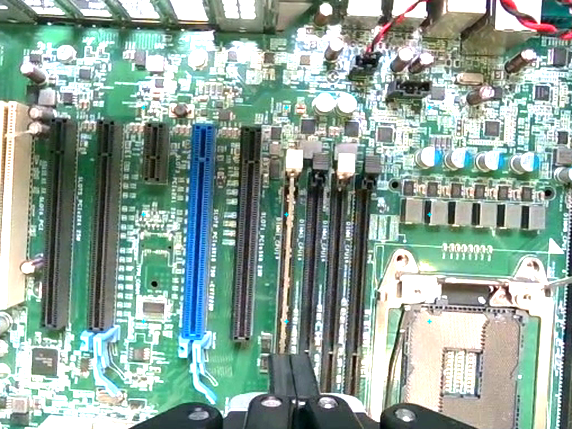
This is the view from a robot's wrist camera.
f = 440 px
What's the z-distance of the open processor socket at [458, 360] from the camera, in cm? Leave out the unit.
20.0
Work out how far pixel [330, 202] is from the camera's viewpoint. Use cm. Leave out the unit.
19.5
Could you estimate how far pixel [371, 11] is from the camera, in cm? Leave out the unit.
17.9
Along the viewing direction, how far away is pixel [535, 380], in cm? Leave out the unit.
20.3
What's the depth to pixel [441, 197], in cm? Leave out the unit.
19.8
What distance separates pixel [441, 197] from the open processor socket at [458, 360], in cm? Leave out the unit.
7.2
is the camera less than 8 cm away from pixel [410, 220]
No.
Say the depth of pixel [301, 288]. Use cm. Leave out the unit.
19.6
